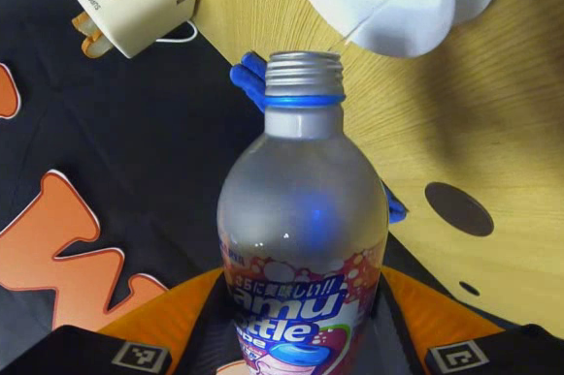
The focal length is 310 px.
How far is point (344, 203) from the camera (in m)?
0.09
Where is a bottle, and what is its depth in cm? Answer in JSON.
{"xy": [302, 200], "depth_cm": 8.4}
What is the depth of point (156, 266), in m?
0.46
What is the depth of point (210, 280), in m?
0.11
